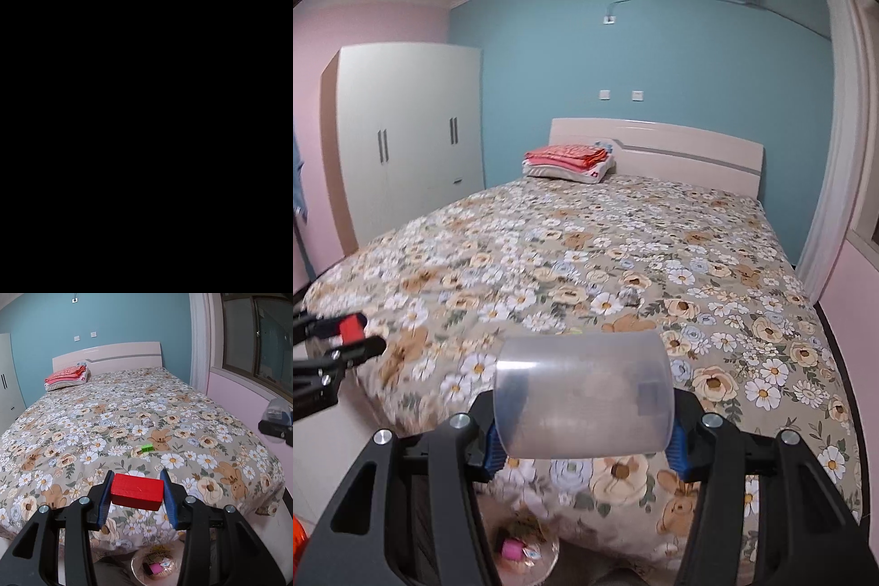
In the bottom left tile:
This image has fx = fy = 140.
### Quick sanity check: the pillow seen at [68, 379] more than 3000 millimeters out from the camera?
no

### Which one is closer up, the red block seen at [137, 491] or the bed seen at [71, 437]?
the red block

### Which sits closer to the camera, the crumpled grey scrap seen at [147, 422] or the small green block seen at [147, 448], in this frame?
the small green block

### Which of pixel [172, 370] or pixel [116, 379] is the shorter distance from the camera?
pixel [116, 379]

### How far is pixel [140, 437] from where the picture was taken (millimeters)?
604 millimeters

